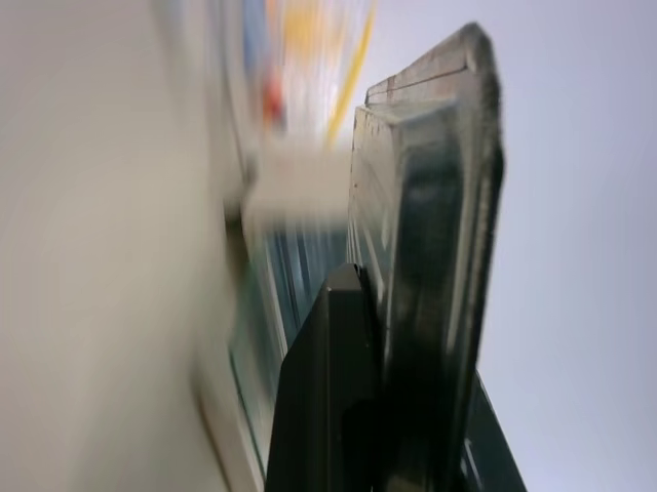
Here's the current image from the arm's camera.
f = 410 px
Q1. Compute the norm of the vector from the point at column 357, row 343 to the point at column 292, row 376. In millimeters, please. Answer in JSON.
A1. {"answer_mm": 12}

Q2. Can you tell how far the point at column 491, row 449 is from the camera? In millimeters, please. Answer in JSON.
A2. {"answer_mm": 63}

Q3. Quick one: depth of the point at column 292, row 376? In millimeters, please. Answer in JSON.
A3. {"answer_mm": 66}

